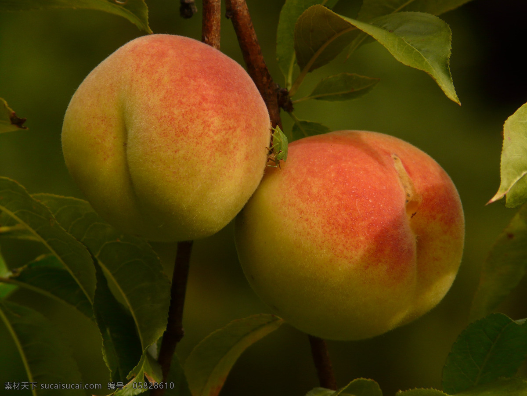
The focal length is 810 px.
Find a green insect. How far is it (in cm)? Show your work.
Location: (277, 147)
Edge pixels: (275, 167), (279, 126)
Size in the image = √((279 − 275)² + (167 − 126)²) = 41 px
Actual size ≈ 1.3 cm
Distance = focal length × actual size / size in the image = 810 × 1.3 / 41 = 25.7 cm
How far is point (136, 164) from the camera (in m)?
0.23
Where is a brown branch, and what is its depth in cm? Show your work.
Location: (322, 363)
Edge pixels: (314, 336), (330, 388)
Size in the image = √((330 − 314)² + (388 − 336)²) = 54 px
Actual size ≈ 1.9 cm
Distance = focal length × actual size / size in the image = 810 × 1.9 / 54 = 28.5 cm
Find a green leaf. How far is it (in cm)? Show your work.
Location: (388, 30)
Edge pixels: (296, 32), (449, 49)
Size in the image = √((449 − 296)² + (49 − 32)²) = 154 px
Actual size ≈ 4.7 cm
Distance = focal length × actual size / size in the image = 810 × 4.7 / 154 = 24.7 cm
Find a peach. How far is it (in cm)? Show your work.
Location: (352, 235)
Edge pixels: (240, 258), (461, 211)
Size in the image = √((461 − 240)² + (258 − 211)²) = 226 px
Actual size ≈ 6.9 cm
Distance = focal length × actual size / size in the image = 810 × 6.9 / 226 = 24.7 cm
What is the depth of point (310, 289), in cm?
24.2
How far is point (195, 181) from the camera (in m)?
0.23
